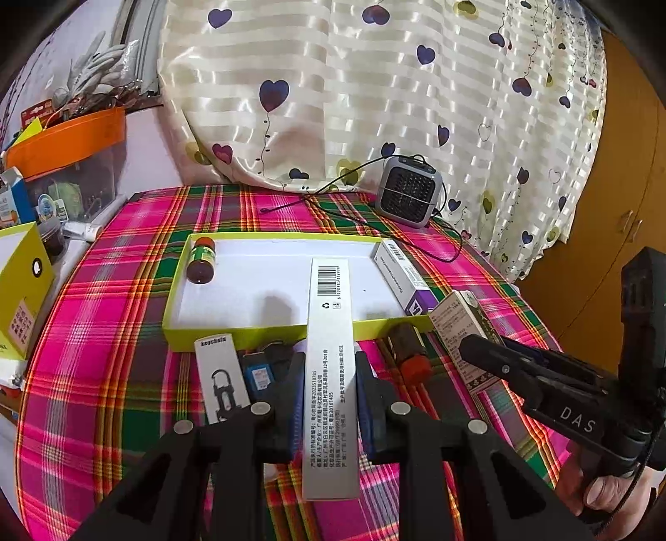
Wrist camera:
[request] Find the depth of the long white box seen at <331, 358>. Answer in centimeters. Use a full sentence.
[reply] From the lens, the long white box seen at <331, 358> is about 11.1 centimeters away.
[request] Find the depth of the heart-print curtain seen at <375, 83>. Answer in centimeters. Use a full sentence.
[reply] From the lens, the heart-print curtain seen at <375, 83> is about 40.3 centimeters away.
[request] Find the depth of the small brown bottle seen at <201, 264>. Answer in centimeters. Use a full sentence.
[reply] From the lens, the small brown bottle seen at <201, 264> is about 24.7 centimeters away.
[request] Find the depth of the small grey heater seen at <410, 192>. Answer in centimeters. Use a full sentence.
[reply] From the lens, the small grey heater seen at <410, 192> is about 45.5 centimeters away.
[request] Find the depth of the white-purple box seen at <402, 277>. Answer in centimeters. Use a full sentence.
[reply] From the lens, the white-purple box seen at <402, 277> is about 30.0 centimeters away.
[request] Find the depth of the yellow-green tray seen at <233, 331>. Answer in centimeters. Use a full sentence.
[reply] From the lens, the yellow-green tray seen at <233, 331> is about 19.1 centimeters away.
